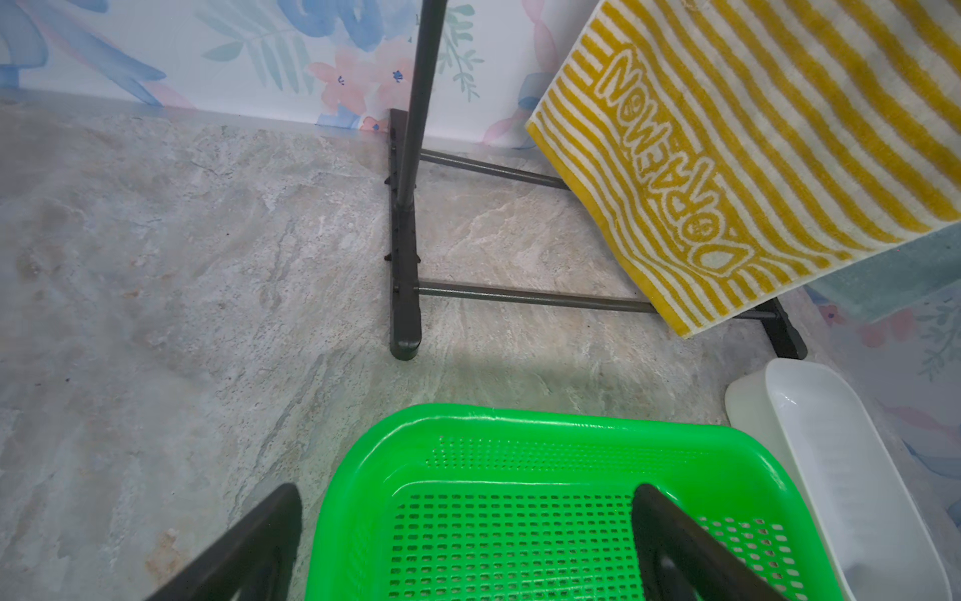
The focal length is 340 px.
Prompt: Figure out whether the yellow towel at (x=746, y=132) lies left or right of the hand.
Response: right

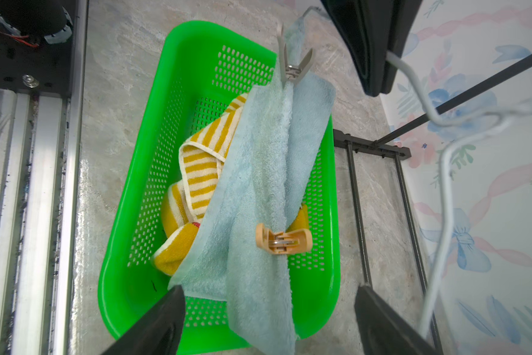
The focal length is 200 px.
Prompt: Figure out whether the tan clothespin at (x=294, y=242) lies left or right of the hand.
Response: right

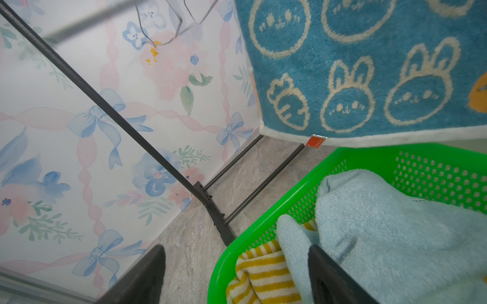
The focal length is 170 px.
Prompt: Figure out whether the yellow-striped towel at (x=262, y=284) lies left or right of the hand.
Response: right

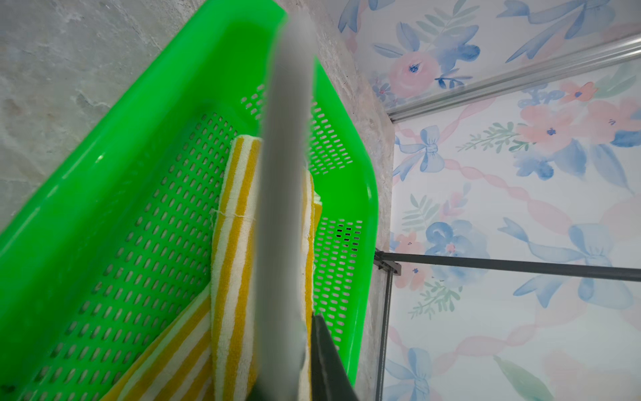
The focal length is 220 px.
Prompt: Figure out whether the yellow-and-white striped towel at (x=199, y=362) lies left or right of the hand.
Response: left

